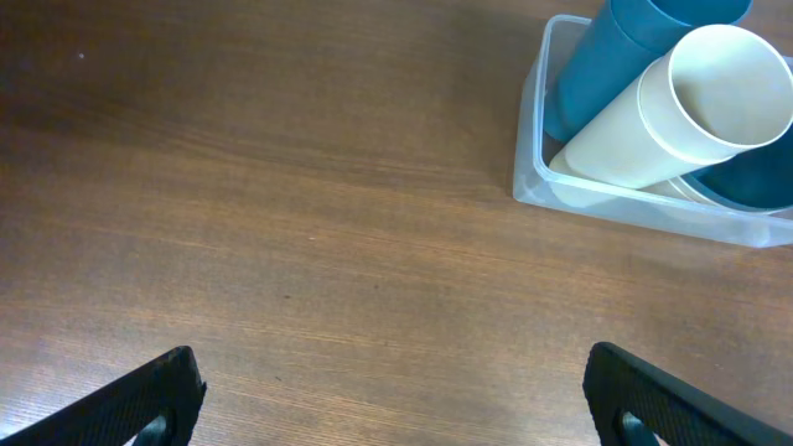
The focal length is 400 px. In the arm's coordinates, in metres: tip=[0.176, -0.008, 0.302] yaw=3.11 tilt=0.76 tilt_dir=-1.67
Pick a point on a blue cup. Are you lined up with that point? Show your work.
Blue cup: pixel (637, 30)
Going straight down, the gripper lands at: (374, 353)
Error right in the picture ~ 0.191 m
Error up in the picture ~ 0.234 m
Picture right, in the arm's axes = (cos(yaw), sin(yaw)) = (cos(3.11), sin(3.11)) = (-1.000, 0.032)
Picture up, in the arm's axes = (-sin(yaw), cos(yaw)) = (-0.032, -1.000)
Move = error right * picture right + error up * picture up = 0.191 * (-1.000, 0.032) + 0.234 * (-0.032, -1.000) = (-0.198, -0.228) m
Target = tip + move = (0.176, -0.008) + (-0.198, -0.228) = (-0.022, -0.236) m
Distance to move = sqrt((-0.198)**2 + (-0.228)**2) = 0.302 m
Lined up (within 0.02 m)? 0.302 >= 0.02, so no
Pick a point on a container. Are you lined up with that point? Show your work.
Container: pixel (637, 208)
Going straight down, the gripper lands at: (374, 353)
Error right in the picture ~ 0.255 m
Error up in the picture ~ 0.137 m
Picture right, in the arm's axes = (cos(yaw), sin(yaw)) = (cos(3.11), sin(3.11)) = (-1.000, 0.032)
Picture up, in the arm's axes = (-sin(yaw), cos(yaw)) = (-0.032, -1.000)
Move = error right * picture right + error up * picture up = 0.255 * (-1.000, 0.032) + 0.137 * (-0.032, -1.000) = (-0.259, -0.129) m
Target = tip + move = (0.176, -0.008) + (-0.259, -0.129) = (-0.083, -0.137) m
Distance to move = sqrt((-0.259)**2 + (-0.129)**2) = 0.289 m
Lined up (within 0.02 m)? 0.289 >= 0.02, so no
